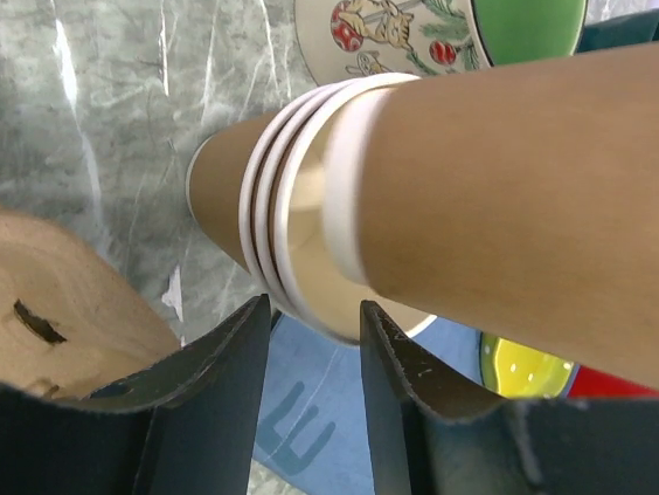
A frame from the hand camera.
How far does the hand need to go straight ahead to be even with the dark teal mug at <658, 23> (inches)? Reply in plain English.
Measured along the approach axis, the fingertips are short of the dark teal mug at <658, 23> by 11.2 in.
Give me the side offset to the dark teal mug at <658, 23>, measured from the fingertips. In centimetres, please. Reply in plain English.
The left/right displacement of the dark teal mug at <658, 23> relative to the tool tip is 25.7 cm to the right.
